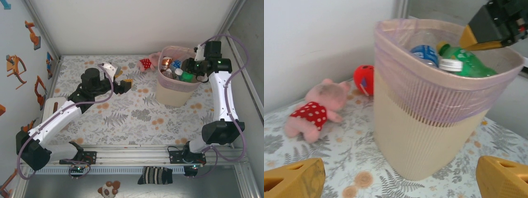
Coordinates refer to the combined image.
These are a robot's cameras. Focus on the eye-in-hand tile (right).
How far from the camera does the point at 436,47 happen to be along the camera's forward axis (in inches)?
18.36

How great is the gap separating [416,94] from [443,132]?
0.302ft

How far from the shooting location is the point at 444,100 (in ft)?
0.856

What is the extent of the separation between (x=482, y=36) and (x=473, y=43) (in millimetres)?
21

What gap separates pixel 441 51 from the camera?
0.416 m

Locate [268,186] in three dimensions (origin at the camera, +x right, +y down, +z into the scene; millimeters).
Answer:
(-51, 35, 74)

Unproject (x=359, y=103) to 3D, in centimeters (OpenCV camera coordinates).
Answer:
(-12.3, 1.4, 62.4)

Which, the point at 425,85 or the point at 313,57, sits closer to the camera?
the point at 425,85

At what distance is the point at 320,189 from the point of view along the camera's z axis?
9.3 cm

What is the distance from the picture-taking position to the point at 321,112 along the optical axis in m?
0.487

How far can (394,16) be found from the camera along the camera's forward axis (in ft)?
2.694

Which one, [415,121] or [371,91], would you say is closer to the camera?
[415,121]

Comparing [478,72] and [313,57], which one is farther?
[313,57]

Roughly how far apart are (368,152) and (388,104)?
0.661 feet

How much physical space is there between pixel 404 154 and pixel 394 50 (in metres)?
0.220

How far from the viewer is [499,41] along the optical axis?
28.9 cm

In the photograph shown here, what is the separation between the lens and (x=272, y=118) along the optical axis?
515mm

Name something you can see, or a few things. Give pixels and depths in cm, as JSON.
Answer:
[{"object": "pink plush toy", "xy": [314, 114], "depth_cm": 46.8}, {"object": "red ball", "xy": [364, 78], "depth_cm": 60.6}, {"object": "pink-rimmed bin", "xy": [412, 140], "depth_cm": 34.0}]
